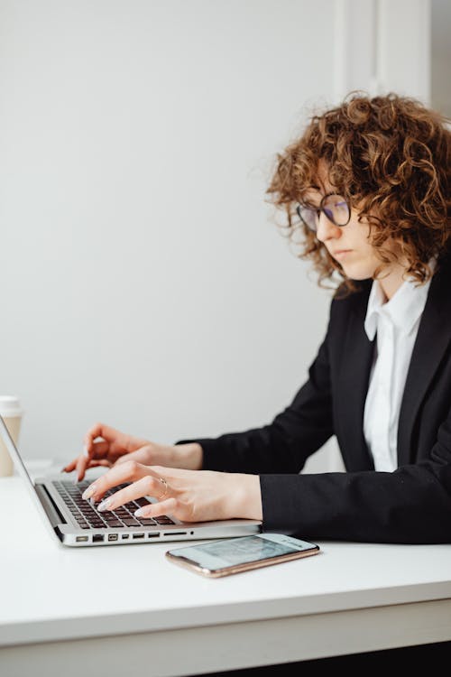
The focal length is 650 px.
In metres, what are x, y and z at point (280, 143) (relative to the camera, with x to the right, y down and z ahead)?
(0.17, -0.59, 1.97)

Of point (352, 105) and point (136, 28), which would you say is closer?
point (352, 105)

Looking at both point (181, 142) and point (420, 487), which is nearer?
point (420, 487)

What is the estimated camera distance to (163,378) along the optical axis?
184 centimetres

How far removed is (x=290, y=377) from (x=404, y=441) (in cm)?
89

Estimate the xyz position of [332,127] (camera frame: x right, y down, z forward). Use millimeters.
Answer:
(209, -413, 1266)

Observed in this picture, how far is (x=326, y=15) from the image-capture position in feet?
6.71

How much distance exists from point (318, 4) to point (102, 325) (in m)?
1.22

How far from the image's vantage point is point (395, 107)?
1.25 meters

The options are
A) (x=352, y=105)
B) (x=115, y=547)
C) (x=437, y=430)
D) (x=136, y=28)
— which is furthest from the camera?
(x=136, y=28)

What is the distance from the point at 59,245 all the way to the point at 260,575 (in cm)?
127

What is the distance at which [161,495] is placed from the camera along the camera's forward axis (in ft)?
2.67

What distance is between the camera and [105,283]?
1.78 m

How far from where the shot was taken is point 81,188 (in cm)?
175

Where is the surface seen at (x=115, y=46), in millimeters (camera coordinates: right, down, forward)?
(-304, -803, 1777)

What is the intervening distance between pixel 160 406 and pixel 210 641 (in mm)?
1265

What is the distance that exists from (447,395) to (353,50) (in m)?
1.43

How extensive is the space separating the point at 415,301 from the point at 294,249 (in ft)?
2.75

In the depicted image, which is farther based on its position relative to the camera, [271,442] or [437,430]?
[271,442]

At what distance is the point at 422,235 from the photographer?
1247 mm

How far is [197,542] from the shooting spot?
798 millimetres

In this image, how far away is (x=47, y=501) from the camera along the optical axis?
0.96 metres

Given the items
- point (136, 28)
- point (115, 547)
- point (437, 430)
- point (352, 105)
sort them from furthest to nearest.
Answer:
point (136, 28), point (352, 105), point (437, 430), point (115, 547)
